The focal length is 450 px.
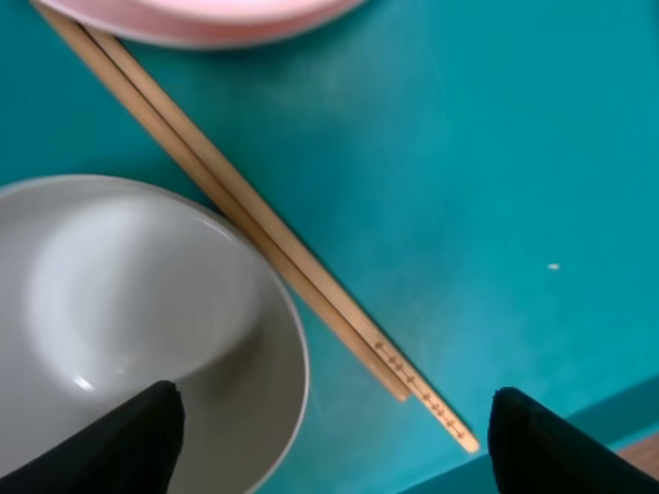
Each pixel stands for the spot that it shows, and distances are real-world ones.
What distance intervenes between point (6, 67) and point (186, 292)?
10.2cm

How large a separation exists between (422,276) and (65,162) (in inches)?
5.72

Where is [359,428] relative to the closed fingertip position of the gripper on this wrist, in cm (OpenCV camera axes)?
(1.3, 4.9, 10.8)

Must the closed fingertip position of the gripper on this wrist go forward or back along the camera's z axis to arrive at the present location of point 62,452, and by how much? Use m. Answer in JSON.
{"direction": "back", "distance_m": 0.031}

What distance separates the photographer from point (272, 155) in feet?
0.559

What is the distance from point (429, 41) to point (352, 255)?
0.282ft

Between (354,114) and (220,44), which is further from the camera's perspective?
(354,114)

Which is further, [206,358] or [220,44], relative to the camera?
[206,358]

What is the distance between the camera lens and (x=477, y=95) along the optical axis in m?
0.169

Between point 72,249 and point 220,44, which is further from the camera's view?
point 72,249

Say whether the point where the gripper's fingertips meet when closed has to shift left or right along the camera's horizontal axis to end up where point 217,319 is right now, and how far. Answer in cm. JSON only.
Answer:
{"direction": "left", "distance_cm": 4.7}

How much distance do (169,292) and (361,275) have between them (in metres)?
0.078

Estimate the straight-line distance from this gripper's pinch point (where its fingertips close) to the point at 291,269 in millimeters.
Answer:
87

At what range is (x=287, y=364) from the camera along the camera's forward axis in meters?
0.170

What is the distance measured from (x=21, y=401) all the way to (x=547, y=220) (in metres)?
0.212

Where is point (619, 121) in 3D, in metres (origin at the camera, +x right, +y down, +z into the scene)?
(0.117, -0.050, 0.176)

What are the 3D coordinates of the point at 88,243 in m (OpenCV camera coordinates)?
(-0.091, -0.001, 0.170)

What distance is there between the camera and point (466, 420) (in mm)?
205

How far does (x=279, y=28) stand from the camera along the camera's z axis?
144 mm

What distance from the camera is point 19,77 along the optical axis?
15.9 centimetres

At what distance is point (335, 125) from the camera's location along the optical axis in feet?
0.554

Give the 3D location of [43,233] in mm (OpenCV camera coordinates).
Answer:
(-103, -5, 162)

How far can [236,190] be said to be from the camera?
6.61 inches

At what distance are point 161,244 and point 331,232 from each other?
66 millimetres

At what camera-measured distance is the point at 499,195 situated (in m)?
0.180
